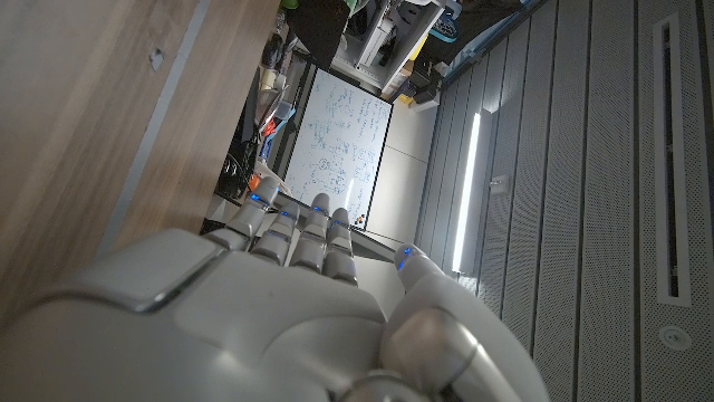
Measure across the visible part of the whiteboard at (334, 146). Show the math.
Actual span ≈ 72.9 cm
Edges: (298, 136), (379, 160)
Span in the image = √((379 - 298)² + (160 - 136)²) = 84 px
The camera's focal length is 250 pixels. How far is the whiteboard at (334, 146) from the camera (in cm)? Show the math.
Depth = focal length × actual span / span in the image = 250 × 72.9 / 84 = 217.0 cm
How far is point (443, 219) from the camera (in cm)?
224.2
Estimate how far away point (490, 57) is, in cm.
214.0
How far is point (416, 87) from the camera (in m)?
2.525
